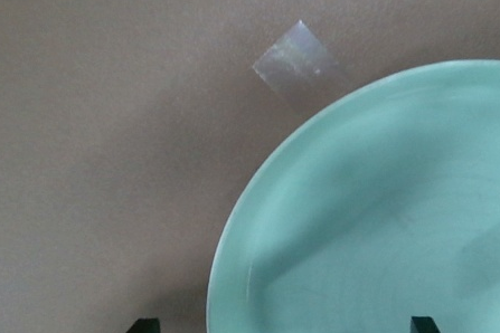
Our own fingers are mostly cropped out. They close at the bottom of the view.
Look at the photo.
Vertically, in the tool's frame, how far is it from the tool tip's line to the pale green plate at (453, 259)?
Up: 2.8 cm
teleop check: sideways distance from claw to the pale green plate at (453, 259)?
Right: 6.1 cm
